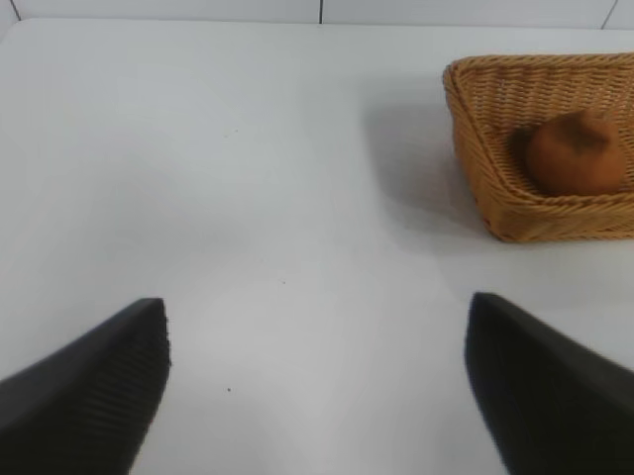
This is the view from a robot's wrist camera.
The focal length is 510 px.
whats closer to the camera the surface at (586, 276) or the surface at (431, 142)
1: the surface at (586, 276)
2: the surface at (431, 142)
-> 1
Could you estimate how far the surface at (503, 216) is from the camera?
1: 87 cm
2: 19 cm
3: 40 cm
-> 3
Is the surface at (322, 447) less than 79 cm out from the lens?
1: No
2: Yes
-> 2
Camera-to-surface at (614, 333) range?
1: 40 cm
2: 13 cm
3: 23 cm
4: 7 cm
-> 1
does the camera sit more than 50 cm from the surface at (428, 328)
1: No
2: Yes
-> 1
